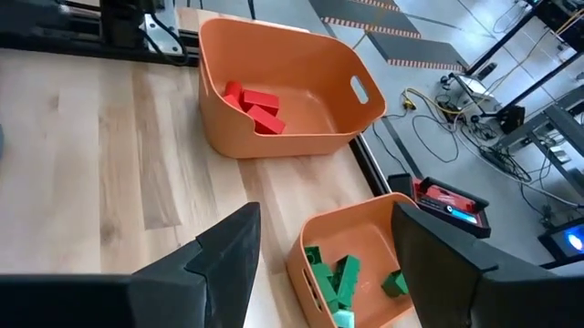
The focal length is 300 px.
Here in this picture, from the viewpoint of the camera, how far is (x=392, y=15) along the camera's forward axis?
10.841ft

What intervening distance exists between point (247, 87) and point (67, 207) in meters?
0.32

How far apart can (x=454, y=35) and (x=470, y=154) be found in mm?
2050

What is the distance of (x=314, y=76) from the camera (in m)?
0.56

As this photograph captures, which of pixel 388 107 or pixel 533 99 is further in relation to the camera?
pixel 533 99

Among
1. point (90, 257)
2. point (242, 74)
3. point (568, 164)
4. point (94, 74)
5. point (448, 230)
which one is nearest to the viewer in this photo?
point (448, 230)

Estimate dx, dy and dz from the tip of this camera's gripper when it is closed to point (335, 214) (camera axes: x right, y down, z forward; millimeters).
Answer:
(39, 42, 258)

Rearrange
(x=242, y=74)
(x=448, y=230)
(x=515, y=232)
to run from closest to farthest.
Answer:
(x=448, y=230) < (x=242, y=74) < (x=515, y=232)

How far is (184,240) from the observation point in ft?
1.15

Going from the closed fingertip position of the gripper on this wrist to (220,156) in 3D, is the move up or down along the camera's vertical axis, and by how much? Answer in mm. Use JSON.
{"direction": "up", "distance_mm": 32}

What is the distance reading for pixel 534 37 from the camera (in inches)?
114.05

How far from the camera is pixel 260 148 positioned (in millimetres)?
422

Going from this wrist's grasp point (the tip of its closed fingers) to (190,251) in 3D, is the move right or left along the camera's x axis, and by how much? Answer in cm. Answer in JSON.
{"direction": "left", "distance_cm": 3.6}

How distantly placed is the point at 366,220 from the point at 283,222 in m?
0.12

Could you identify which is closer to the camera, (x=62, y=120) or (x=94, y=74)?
(x=62, y=120)

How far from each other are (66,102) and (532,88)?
10.477ft

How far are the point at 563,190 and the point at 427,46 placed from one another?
188.1 centimetres

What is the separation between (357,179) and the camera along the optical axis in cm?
52.2

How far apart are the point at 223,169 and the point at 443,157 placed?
218.5 cm

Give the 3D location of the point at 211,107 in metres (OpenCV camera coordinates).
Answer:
(-0.108, -0.074, 0.378)

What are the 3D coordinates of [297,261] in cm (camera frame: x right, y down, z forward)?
(0.2, 11.0, 34.1)

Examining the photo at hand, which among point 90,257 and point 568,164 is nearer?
point 90,257

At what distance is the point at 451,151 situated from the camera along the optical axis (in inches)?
91.03

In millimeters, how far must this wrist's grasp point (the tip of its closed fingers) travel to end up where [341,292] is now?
281

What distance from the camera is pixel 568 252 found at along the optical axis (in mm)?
2018

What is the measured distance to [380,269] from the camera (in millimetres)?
431

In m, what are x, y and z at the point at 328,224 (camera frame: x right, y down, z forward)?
(0.043, 0.077, 0.383)
